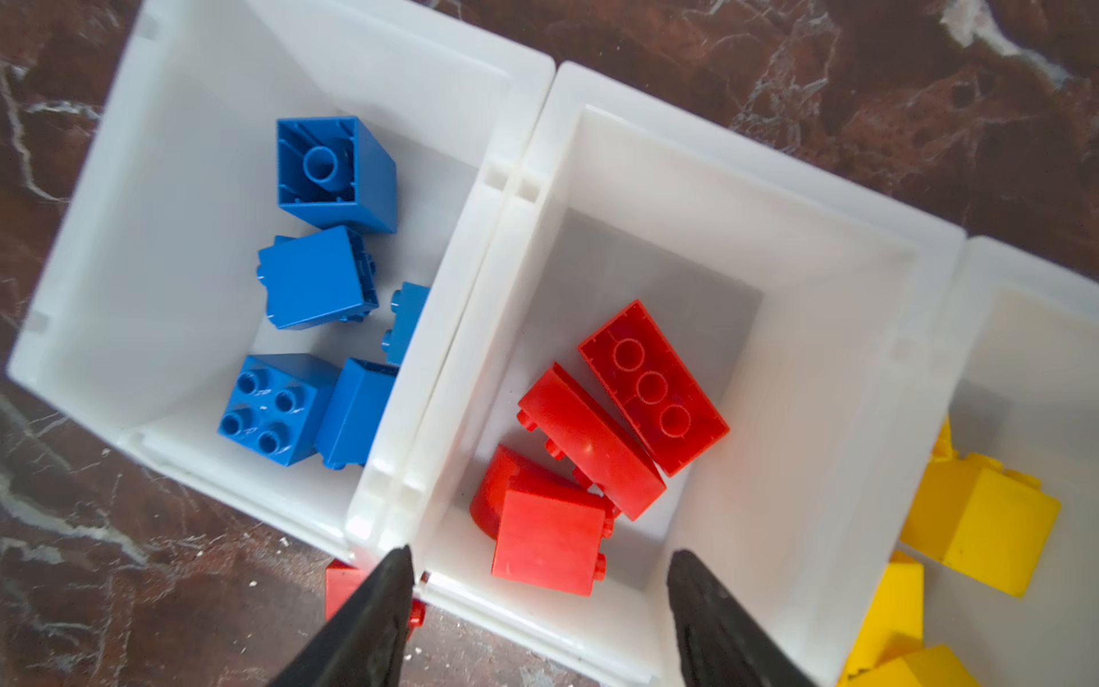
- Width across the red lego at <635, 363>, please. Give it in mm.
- 31 mm
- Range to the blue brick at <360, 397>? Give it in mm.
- 157 mm
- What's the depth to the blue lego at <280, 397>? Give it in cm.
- 15.0 cm
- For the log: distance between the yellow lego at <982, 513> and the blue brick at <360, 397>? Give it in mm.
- 245 mm
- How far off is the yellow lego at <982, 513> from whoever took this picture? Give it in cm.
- 14.7 cm
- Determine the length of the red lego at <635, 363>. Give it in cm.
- 6.4 cm
